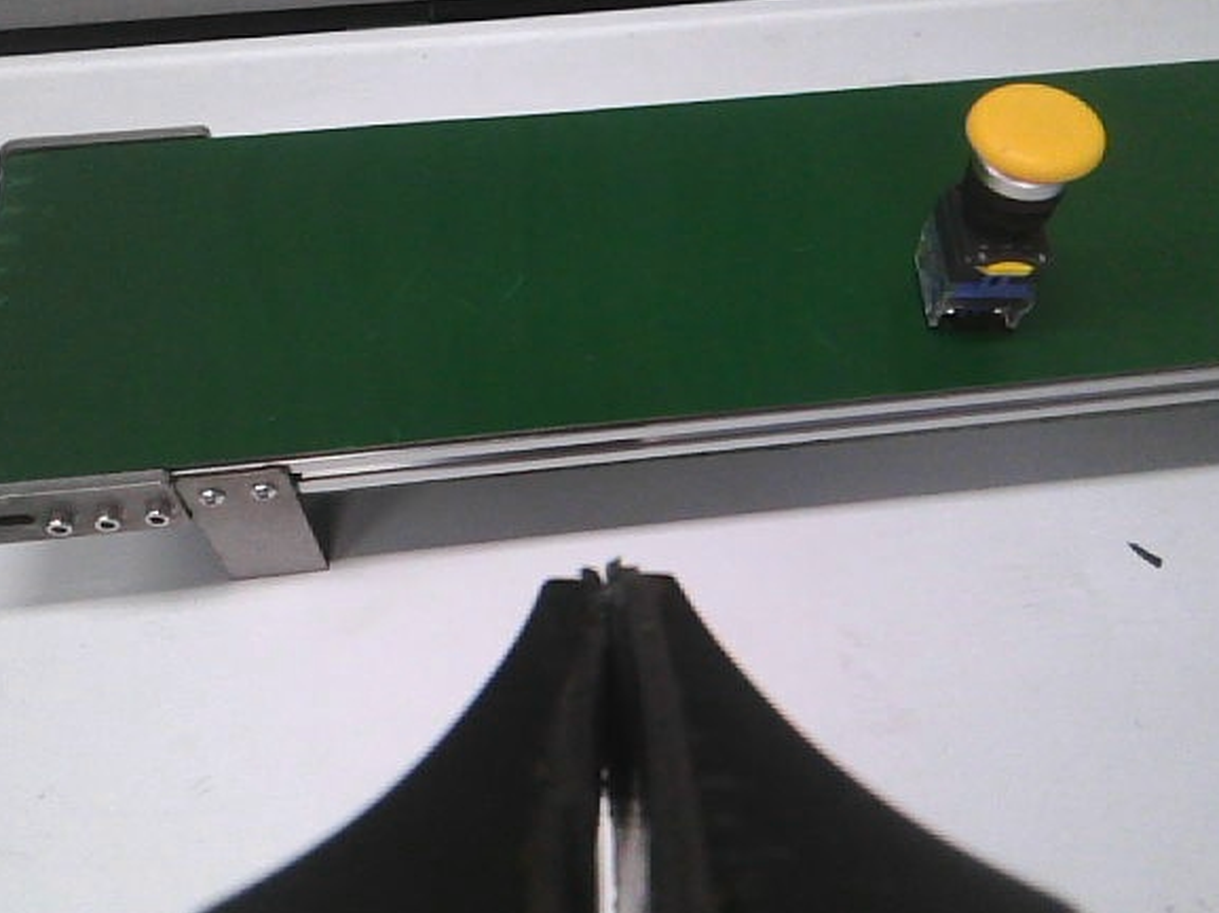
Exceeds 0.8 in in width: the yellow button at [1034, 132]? yes
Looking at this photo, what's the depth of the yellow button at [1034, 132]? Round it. From the viewpoint of this photo, the yellow button at [1034, 132] is 0.30 m away.
